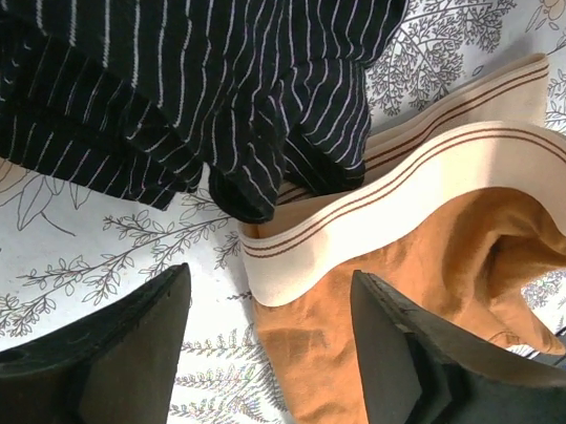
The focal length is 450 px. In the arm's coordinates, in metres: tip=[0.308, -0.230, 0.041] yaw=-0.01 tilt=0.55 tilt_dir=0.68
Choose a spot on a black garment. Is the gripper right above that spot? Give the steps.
Black garment: at (152, 71)
Where the gripper would land: (263, 273)
Gap right in the image ~ -0.035 m
Gap up in the image ~ 0.076 m
Image right, in the arm's axes = (cos(yaw), sin(yaw)) = (cos(-0.01), sin(-0.01)) = (1.000, -0.010)
Image up, in the arm's axes = (-sin(yaw), cos(yaw)) = (0.010, 1.000)
Move = gap right * image right + gap up * image up = -0.035 * (1.000, -0.010) + 0.076 * (0.010, 1.000) = (-0.034, 0.076) m
Goal = tip + move = (0.308, -0.230) + (-0.034, 0.076) = (0.274, -0.154) m
Distance to move = sqrt((-0.034)**2 + 0.076**2) = 0.083 m
Lined up (within 0.02 m)? 0.083 >= 0.02, so no
